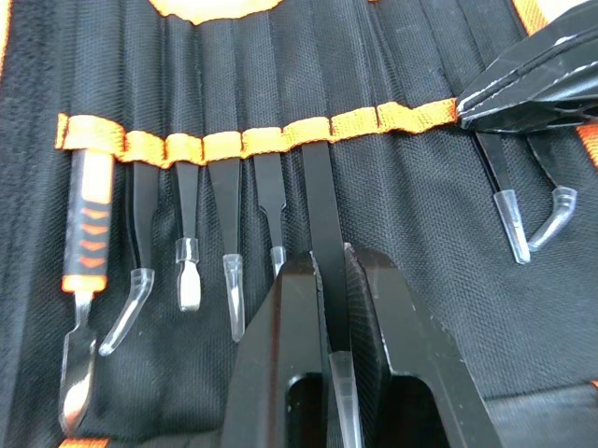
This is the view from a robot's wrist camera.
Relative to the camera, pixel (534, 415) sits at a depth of 9.2 cm.
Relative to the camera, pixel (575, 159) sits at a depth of 11.9 cm.
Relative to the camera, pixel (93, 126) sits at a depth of 10.2 cm.
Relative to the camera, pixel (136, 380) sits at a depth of 9.8 cm.
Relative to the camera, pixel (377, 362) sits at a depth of 6.1 cm.
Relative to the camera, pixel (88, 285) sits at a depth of 9.1 cm.
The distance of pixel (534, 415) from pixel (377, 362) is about 6.1 cm.
